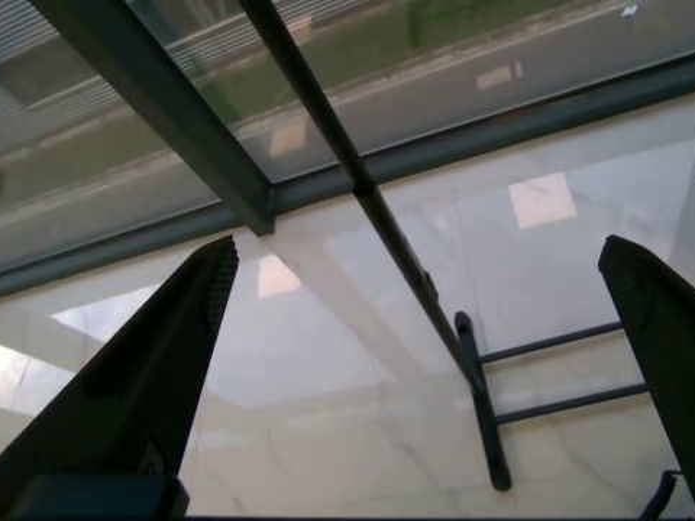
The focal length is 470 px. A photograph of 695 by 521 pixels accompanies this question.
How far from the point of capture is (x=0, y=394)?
167.0 cm

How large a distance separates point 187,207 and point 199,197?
0.229ft

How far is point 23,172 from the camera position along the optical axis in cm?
150.1

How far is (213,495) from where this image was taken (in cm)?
122.9

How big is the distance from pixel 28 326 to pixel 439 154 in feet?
5.152

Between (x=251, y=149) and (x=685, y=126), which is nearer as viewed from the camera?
(x=685, y=126)

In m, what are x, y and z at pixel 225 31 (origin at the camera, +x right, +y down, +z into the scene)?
(-0.302, -0.573, 1.201)

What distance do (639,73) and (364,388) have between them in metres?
1.163

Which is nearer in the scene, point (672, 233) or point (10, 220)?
point (672, 233)

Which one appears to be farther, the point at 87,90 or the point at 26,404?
the point at 26,404

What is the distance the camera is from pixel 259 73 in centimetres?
129.0

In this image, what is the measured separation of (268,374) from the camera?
1.336 meters

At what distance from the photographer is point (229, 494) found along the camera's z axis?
1.216m

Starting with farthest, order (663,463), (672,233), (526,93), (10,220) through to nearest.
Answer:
(10,220) > (526,93) > (672,233) > (663,463)

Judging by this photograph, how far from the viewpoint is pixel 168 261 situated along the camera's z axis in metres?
1.660

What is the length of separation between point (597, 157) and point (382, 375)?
83.5 centimetres

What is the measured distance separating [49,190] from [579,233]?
1599mm

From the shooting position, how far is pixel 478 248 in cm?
127.7

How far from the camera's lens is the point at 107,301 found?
1.688 meters

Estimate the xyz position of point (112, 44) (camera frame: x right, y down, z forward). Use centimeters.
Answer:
(-51.1, -47.3, 106.6)

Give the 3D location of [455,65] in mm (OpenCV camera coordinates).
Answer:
(299, -537, 1288)

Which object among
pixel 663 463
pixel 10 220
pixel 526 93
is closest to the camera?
pixel 663 463

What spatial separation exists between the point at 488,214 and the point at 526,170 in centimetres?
17.6
